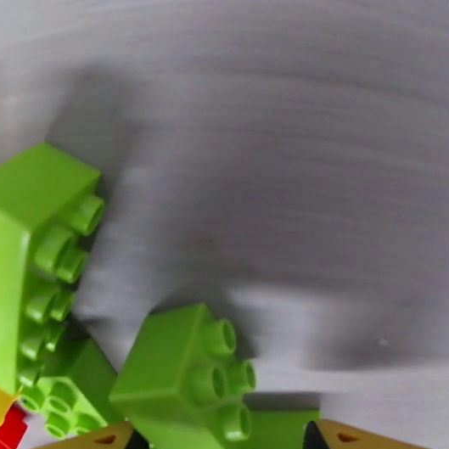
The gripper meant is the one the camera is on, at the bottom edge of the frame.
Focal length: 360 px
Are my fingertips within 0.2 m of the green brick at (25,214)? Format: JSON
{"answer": true}

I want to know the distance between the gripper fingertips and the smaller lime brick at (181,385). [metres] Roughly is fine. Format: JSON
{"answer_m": 0.03}

